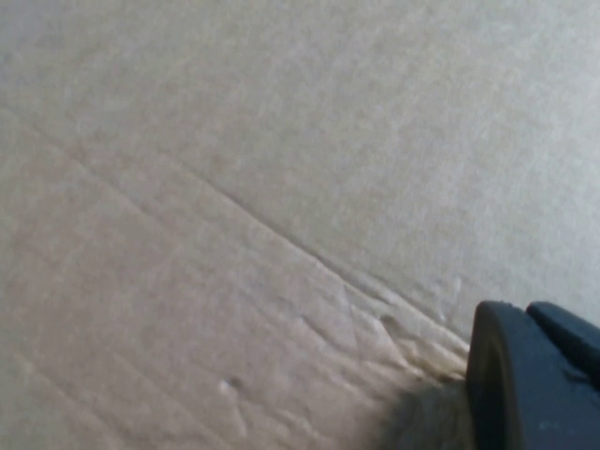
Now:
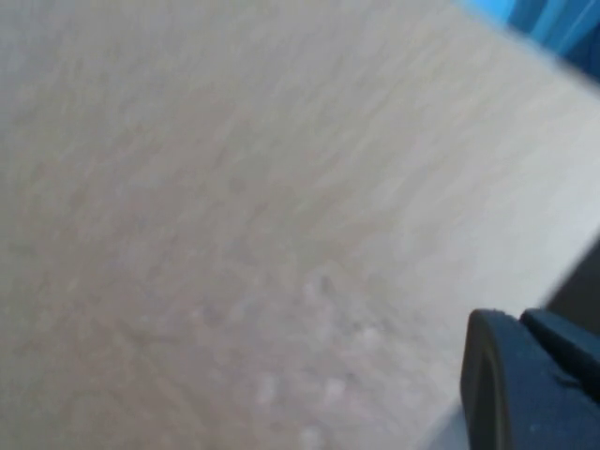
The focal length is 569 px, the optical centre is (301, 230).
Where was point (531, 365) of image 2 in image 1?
on the gripper
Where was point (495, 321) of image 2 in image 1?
on the gripper
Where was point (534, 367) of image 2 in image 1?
on the gripper
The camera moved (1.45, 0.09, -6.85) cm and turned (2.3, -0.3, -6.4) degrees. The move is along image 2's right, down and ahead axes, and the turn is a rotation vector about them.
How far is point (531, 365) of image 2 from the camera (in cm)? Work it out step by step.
Match in image 1: it moves with the camera, so can't triangulate
Depth: about 9.2 cm
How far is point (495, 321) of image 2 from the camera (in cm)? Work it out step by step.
Match in image 1: it moves with the camera, so can't triangulate
Depth: about 10.9 cm
